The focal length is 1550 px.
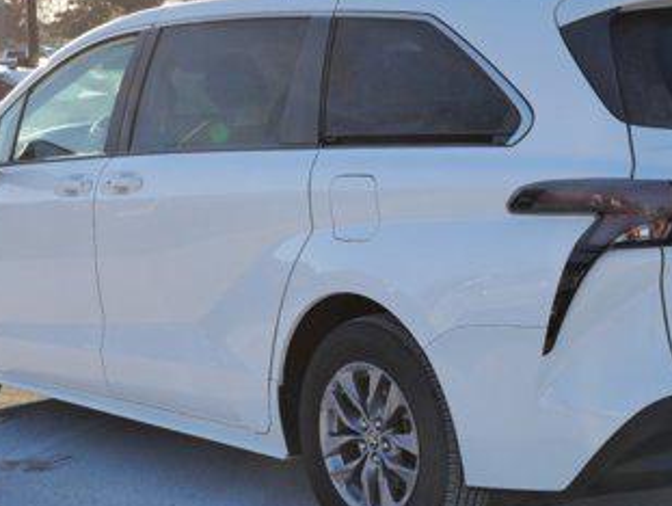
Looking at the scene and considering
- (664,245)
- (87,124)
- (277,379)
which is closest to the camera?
(664,245)

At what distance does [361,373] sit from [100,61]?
2049mm

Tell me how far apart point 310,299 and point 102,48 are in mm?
1802

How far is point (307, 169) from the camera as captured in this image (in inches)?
199

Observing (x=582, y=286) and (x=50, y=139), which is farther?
(x=50, y=139)

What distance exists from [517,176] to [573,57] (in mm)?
383

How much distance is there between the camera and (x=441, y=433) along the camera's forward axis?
461 centimetres

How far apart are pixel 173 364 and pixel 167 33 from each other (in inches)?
49.3

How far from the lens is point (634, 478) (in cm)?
422

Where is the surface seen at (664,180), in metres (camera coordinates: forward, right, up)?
(4.15, 0.89, 0.20)

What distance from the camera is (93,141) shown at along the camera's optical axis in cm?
613

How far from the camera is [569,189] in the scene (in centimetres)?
423

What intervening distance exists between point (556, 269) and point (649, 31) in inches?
30.3

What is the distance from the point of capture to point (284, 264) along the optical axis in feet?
16.7

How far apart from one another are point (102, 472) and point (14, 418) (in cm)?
114

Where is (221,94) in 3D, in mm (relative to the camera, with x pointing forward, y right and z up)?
(5590, -407, 567)

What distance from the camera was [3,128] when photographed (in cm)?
671

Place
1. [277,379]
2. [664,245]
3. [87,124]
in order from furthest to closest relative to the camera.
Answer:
1. [87,124]
2. [277,379]
3. [664,245]

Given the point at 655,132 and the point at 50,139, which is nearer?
the point at 655,132

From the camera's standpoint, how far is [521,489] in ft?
14.4

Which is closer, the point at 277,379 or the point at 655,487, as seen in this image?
the point at 655,487

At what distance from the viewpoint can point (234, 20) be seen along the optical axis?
562 cm

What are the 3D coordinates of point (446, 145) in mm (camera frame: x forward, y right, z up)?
(4643, 330, 320)
